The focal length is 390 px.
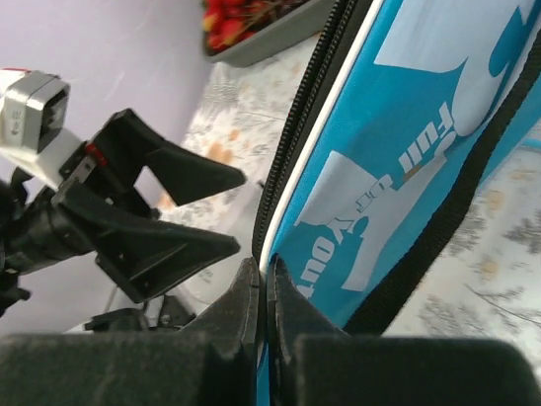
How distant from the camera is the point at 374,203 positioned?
16.1 cm

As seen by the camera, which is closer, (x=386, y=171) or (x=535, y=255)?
(x=386, y=171)

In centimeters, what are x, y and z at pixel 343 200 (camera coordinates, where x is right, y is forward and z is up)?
(2.7, 14.6, 0.1)

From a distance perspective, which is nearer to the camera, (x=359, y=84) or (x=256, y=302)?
(x=256, y=302)

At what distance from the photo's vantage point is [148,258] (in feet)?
0.894

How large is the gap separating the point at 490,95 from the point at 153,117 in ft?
2.135

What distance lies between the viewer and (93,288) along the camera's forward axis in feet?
2.626

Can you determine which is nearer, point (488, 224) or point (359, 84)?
point (359, 84)

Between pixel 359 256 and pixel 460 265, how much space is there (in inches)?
8.09

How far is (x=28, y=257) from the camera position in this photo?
0.304 meters

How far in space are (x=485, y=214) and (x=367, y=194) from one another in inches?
9.07

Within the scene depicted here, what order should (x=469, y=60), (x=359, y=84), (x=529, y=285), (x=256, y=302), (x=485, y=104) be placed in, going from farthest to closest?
(x=529, y=285), (x=485, y=104), (x=469, y=60), (x=359, y=84), (x=256, y=302)

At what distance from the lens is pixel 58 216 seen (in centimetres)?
28.8

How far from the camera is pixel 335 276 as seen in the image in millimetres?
172

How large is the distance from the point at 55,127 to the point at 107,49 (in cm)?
44.2

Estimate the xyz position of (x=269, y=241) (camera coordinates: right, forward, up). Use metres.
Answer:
(-0.001, 0.133, -0.013)

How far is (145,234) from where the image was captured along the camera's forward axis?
258 mm

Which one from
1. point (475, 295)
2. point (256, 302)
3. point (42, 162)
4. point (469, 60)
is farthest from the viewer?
point (475, 295)

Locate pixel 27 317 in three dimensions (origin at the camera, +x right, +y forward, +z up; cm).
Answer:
(-47.7, 74.3, -22.5)

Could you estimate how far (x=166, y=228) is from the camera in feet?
0.861

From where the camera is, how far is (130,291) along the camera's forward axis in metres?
0.272

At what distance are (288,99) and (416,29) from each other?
442mm

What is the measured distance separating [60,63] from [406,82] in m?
0.640
